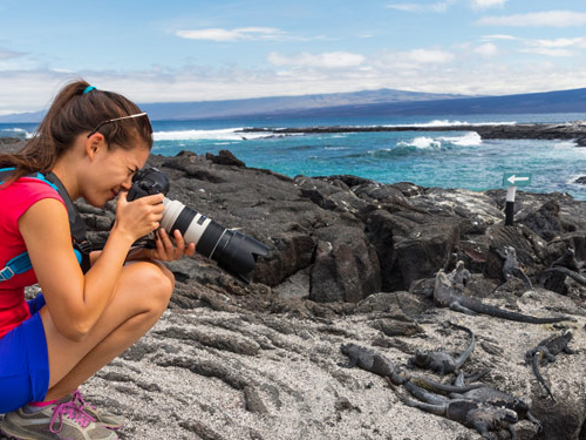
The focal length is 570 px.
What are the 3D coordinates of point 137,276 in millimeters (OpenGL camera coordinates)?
(-586, -221, -2318)

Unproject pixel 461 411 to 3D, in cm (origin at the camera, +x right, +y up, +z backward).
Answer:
(109, -124, -355)

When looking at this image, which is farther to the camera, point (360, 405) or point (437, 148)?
point (437, 148)

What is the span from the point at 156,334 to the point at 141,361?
17.0 inches

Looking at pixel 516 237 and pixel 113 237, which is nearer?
pixel 113 237

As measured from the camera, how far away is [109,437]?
8.45 ft

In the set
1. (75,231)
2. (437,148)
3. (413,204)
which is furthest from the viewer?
(437,148)

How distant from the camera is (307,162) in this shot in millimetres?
37062

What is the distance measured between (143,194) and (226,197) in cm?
673

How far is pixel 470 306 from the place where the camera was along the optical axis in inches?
204

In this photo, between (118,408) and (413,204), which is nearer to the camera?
(118,408)

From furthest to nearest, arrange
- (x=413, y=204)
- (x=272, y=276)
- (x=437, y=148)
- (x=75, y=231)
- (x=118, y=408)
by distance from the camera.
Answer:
(x=437, y=148), (x=413, y=204), (x=272, y=276), (x=118, y=408), (x=75, y=231)

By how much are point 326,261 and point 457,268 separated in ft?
5.72

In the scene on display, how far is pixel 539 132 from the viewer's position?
6300 centimetres

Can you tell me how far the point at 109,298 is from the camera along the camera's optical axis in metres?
2.20

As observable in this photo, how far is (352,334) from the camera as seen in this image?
4616mm

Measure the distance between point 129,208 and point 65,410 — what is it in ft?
3.03

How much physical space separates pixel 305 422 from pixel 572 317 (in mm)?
3020

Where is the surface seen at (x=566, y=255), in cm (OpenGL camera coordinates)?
(351, -44, -695)

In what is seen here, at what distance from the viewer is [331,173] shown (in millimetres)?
30671

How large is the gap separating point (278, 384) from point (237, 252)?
1.44 m

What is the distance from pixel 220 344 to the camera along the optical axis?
13.3 feet

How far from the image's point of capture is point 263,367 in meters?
3.86
